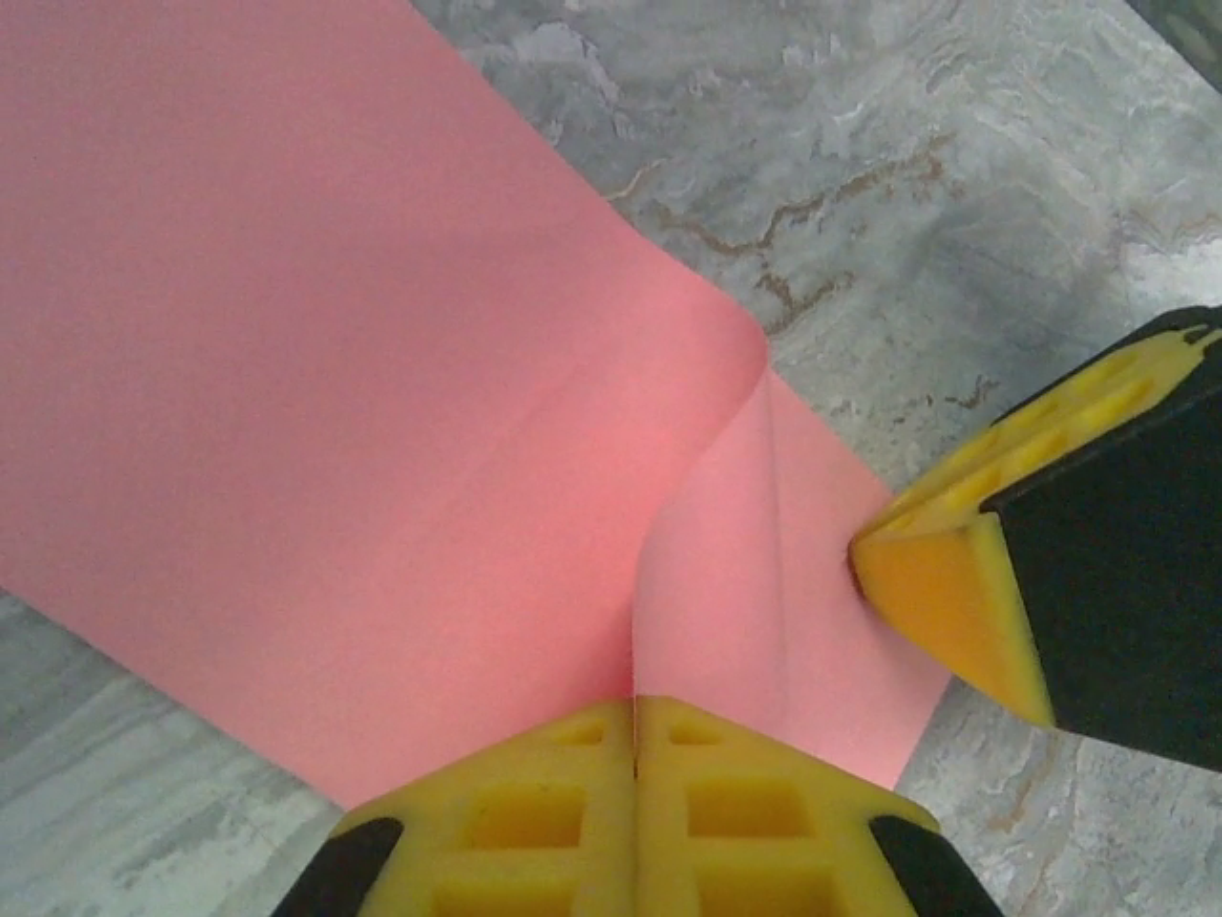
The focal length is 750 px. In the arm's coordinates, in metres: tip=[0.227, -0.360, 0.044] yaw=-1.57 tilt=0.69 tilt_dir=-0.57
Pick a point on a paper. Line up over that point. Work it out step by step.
Paper: at (346, 383)
Spot straight below the gripper: (559, 700)
Gap right in the image ~ -0.034 m
Gap up in the image ~ 0.048 m
Image right, in the arm's axes = (cos(yaw), sin(yaw)) = (cos(-1.57), sin(-1.57)) = (0.001, -1.000)
Image up, in the arm's axes = (-sin(yaw), cos(yaw)) = (1.000, 0.001)
Move = gap right * image right + gap up * image up = -0.034 * (0.001, -1.000) + 0.048 * (1.000, 0.001) = (0.048, 0.034) m
Goal = tip + move = (0.227, -0.360) + (0.048, 0.034) = (0.275, -0.326) m
Length of the move = sqrt(0.048**2 + 0.034**2) = 0.059 m
Lined up before the move (within 0.02 m)? 0.059 >= 0.02, so no
